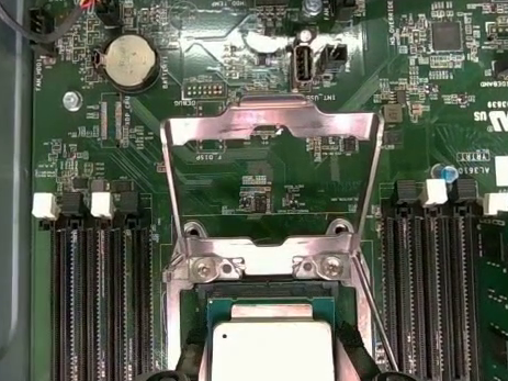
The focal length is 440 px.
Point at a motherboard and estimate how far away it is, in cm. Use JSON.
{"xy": [464, 198], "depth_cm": 14.5}
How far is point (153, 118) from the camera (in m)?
0.169
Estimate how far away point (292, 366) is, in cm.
14.4
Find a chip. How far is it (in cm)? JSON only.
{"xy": [444, 32], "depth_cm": 16.8}
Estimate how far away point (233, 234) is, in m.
0.165
